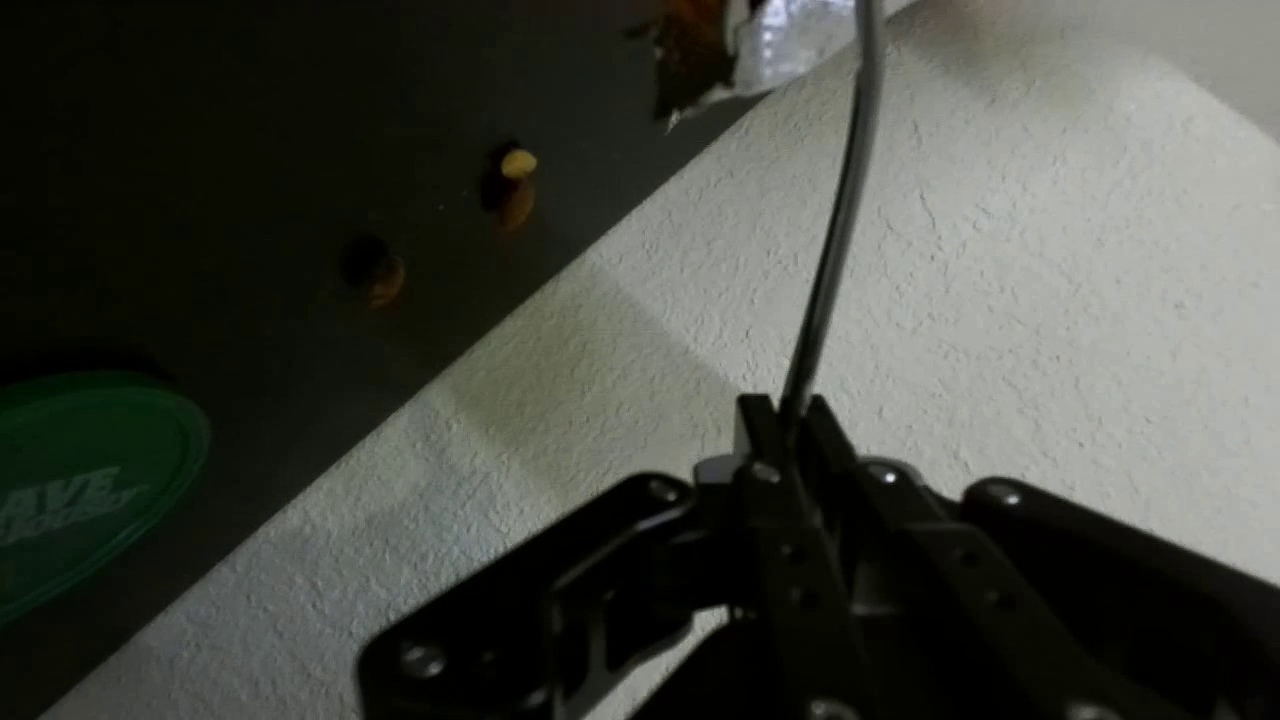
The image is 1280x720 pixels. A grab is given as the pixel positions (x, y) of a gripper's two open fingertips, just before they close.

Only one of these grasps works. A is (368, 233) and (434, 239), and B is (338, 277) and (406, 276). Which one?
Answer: B

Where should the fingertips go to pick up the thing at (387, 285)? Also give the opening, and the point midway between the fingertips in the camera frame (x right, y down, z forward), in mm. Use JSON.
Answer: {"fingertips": [[305, 287], [427, 275]], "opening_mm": 49, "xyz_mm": [-79, -24, 213]}

